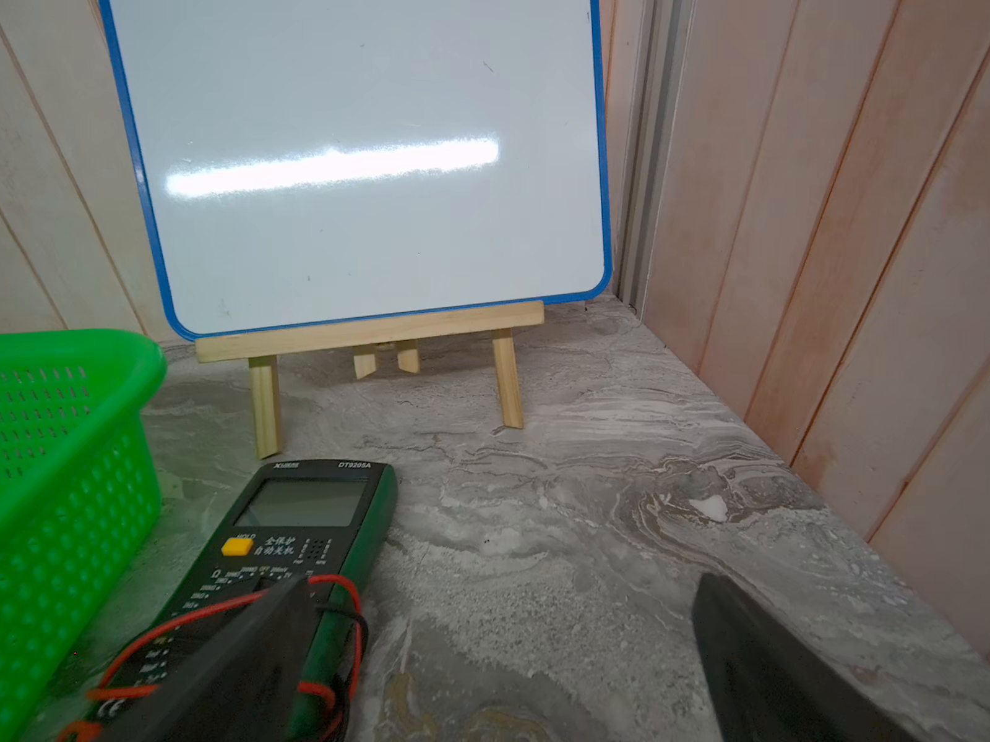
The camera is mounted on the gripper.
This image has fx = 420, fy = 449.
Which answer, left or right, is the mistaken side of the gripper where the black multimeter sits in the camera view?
Right.

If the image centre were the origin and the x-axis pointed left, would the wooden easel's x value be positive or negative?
Positive.

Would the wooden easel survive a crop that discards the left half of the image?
No.

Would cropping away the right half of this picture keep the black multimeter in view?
Yes.

